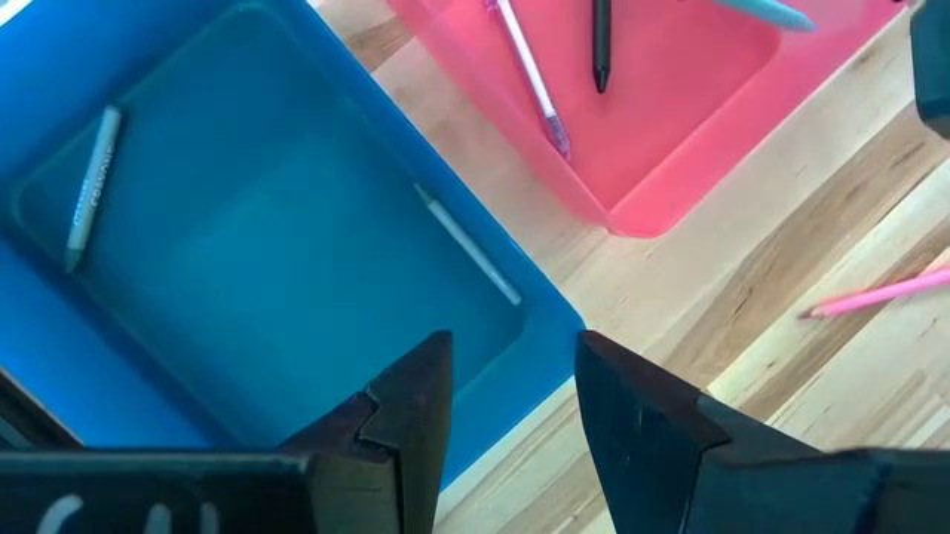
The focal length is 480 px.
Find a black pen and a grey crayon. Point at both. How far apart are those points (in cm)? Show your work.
Black pen: pixel (598, 60), depth ≈ 26.7 cm
Grey crayon: pixel (104, 149), depth ≈ 24.4 cm
Difference across the image ≈ 26.5 cm
Depth difference = 26.7 - 24.4 = 2.3 cm
Distance = sqrt(difference across the image^2 + depth difference^2) = sqrt(26.5^2 + 2.3^2) = 26.6 cm
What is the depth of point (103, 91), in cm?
24.0
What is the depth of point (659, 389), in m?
0.08
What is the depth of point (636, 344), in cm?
28.7
